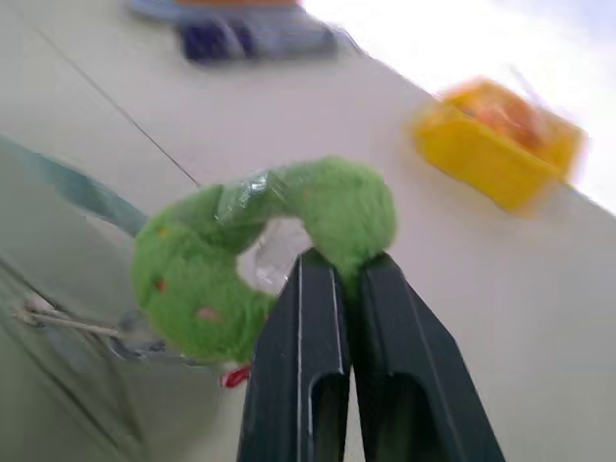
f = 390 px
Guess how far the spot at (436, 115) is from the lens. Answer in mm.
about 443 mm
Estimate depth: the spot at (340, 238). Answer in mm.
about 81 mm
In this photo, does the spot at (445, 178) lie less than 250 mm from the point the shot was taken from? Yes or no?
no
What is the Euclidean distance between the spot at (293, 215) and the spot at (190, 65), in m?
about 0.466 m
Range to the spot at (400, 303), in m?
about 0.071 m
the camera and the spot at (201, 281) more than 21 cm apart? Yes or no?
no
